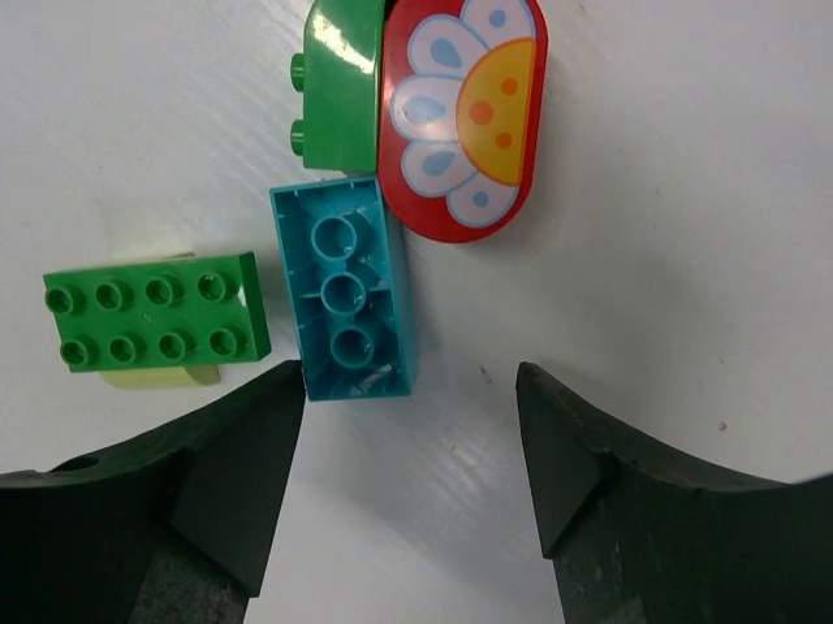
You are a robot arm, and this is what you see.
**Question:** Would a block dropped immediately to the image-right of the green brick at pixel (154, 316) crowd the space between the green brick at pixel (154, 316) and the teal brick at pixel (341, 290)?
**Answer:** yes

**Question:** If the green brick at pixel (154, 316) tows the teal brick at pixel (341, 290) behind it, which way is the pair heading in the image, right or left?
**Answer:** left

